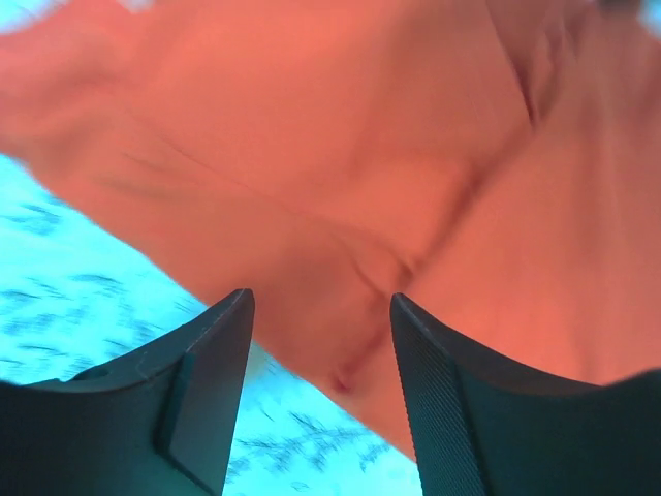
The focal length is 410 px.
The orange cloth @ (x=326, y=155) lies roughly 9.3 centimeters from the fingertips.
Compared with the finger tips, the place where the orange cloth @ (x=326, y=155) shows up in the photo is higher.
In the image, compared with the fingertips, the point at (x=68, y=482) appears lower.
